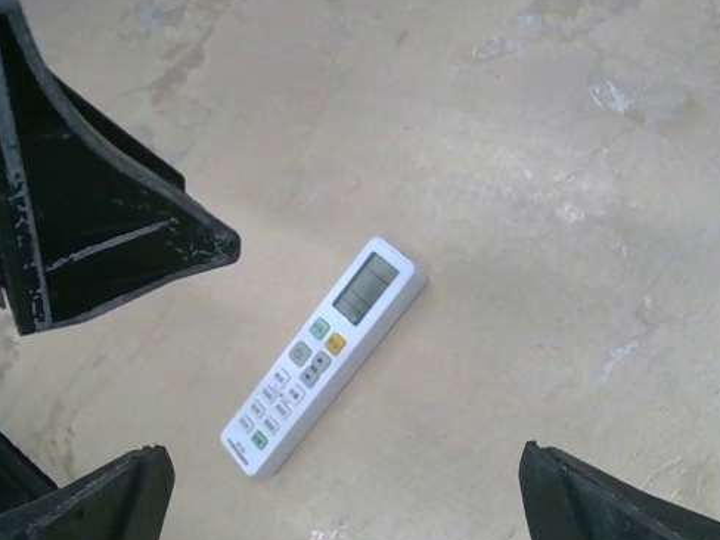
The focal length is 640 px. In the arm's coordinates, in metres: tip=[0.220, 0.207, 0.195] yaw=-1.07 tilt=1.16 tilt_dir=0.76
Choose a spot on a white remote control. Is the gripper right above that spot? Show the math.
White remote control: pixel (369, 300)
Spot straight below the gripper: (540, 479)
Gap right in the picture ≈ -0.078 m
Gap up in the picture ≈ 0.094 m
Picture right, in the arm's axes = (cos(yaw), sin(yaw)) = (cos(-1.07), sin(-1.07)) = (0.480, -0.877)
Picture up, in the arm's axes = (-sin(yaw), cos(yaw)) = (0.877, 0.480)
Move = gap right × picture right + gap up × picture up = -0.078 × (0.480, -0.877) + 0.094 × (0.877, 0.480) = (0.045, 0.114) m
Goal = tip + move = (0.220, 0.207) + (0.045, 0.114) = (0.265, 0.321) m
Distance to move = √(0.045² + 0.114²) = 0.123 m
Lined up (within 0.02 m)? 0.123 ≥ 0.02, so no
